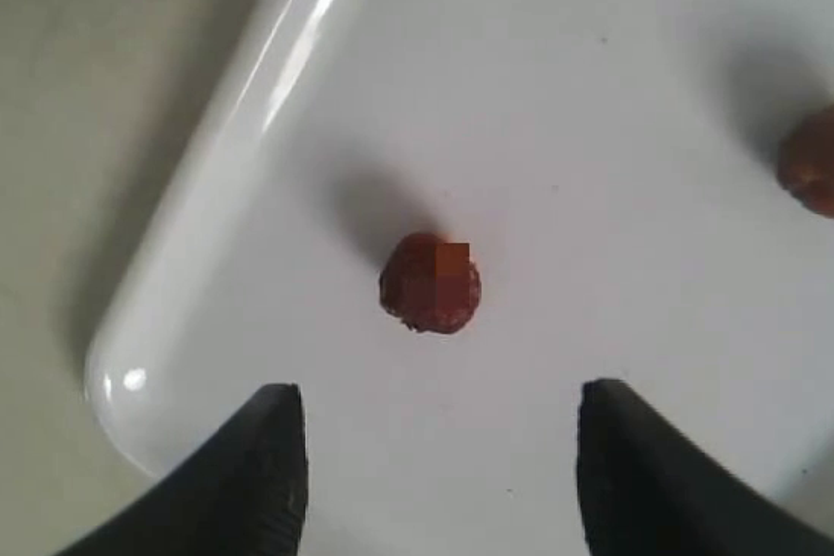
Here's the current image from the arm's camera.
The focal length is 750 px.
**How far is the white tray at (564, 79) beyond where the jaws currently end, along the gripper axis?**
~7.5 cm

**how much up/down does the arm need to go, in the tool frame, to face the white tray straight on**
4.5 cm up

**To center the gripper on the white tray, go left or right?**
right

